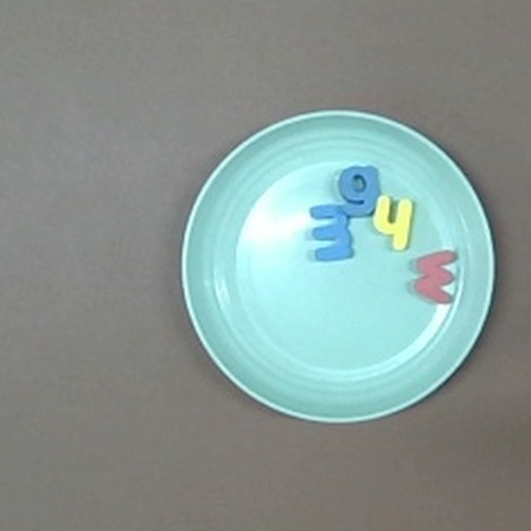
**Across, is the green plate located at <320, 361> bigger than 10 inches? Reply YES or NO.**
NO

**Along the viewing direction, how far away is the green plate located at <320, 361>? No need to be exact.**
58 centimeters

